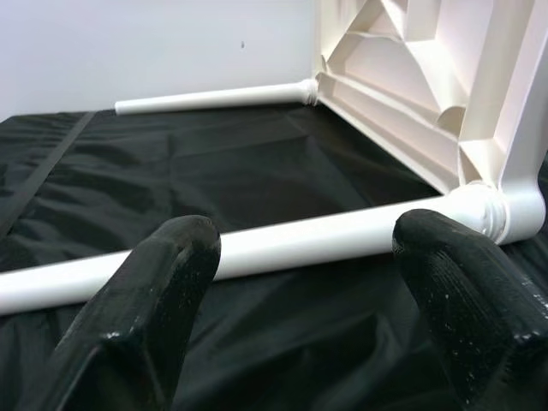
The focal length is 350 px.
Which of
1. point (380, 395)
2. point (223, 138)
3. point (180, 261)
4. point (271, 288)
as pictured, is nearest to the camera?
point (180, 261)

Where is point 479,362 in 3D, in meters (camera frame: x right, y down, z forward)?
(0.037, 0.029, 0.063)

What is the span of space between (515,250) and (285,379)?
0.174 m

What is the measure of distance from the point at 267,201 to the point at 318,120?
287 millimetres

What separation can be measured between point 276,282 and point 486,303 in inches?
5.81

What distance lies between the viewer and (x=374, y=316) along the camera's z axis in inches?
7.18

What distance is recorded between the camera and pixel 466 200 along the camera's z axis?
0.218 meters

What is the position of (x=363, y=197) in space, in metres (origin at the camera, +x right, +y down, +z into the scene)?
(0.076, -0.008, 0.310)

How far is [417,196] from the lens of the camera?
0.305 m

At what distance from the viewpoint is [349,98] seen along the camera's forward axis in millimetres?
503

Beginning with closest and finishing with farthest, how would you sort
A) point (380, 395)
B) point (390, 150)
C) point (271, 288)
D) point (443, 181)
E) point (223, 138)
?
1. point (380, 395)
2. point (271, 288)
3. point (443, 181)
4. point (390, 150)
5. point (223, 138)

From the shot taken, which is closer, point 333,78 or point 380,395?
point 380,395

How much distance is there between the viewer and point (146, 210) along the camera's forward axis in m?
0.294

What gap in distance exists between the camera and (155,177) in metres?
0.359

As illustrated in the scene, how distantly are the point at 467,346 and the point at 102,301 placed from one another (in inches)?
2.70

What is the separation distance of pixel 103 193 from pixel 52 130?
292mm

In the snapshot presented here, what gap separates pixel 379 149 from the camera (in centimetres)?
42.9

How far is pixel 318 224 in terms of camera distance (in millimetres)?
205

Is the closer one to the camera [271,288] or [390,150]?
[271,288]

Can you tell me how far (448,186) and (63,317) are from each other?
0.281 m

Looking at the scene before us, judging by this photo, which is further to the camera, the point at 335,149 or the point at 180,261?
the point at 335,149

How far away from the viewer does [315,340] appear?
17.1 cm

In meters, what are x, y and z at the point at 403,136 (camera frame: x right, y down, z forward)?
(0.128, -0.071, 0.353)
